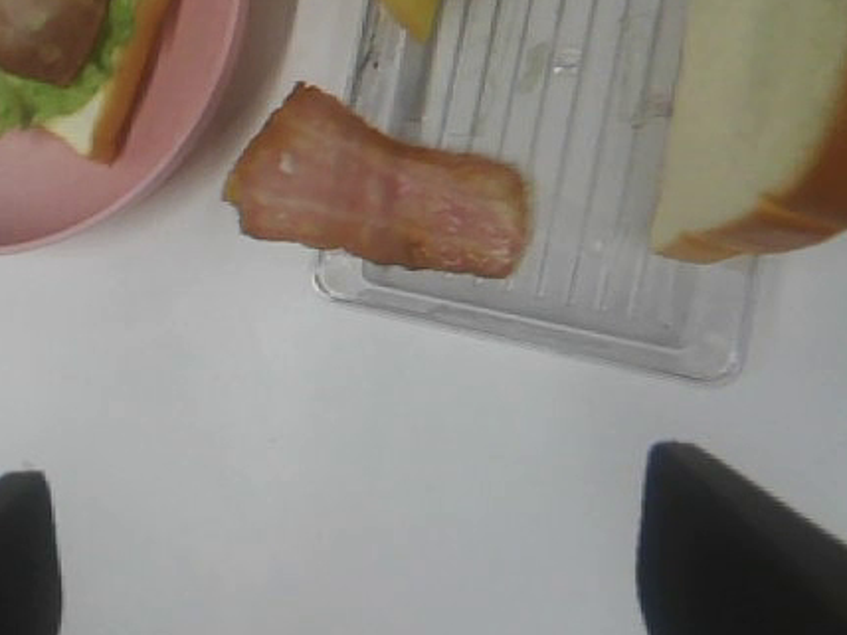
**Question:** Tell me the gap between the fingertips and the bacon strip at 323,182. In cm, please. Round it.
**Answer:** ~19 centimetres.

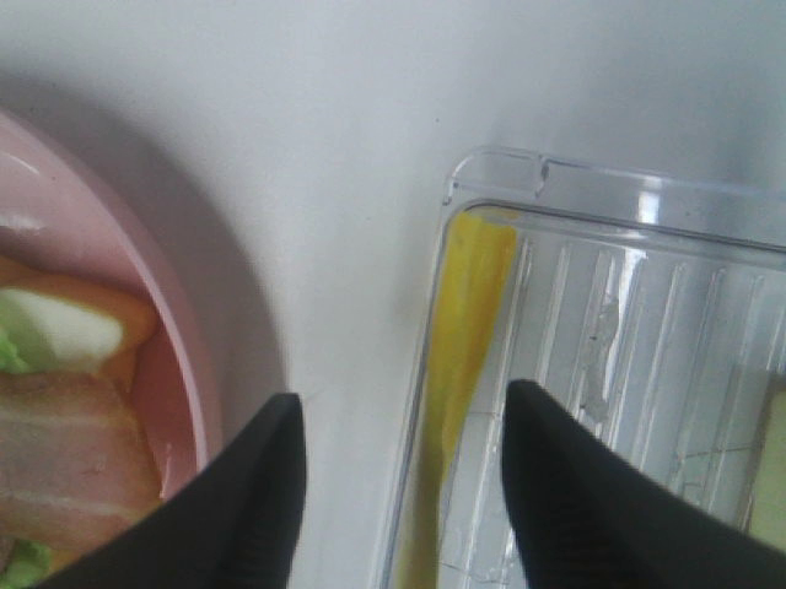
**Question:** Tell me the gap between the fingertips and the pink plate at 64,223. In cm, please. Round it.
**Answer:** ~12 centimetres.

